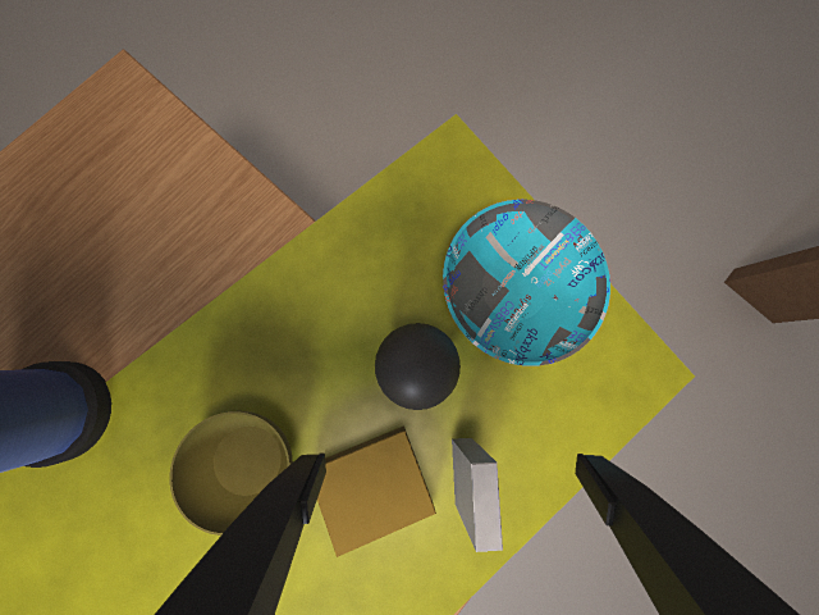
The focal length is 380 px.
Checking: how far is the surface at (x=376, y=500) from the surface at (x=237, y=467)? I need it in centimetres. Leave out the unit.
13
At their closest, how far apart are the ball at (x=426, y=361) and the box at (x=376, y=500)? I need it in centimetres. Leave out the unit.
2
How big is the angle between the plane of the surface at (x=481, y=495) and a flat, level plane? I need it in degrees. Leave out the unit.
0
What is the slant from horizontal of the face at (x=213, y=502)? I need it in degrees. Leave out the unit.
58
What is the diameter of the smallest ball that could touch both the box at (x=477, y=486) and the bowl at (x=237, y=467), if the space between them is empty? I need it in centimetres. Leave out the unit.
14
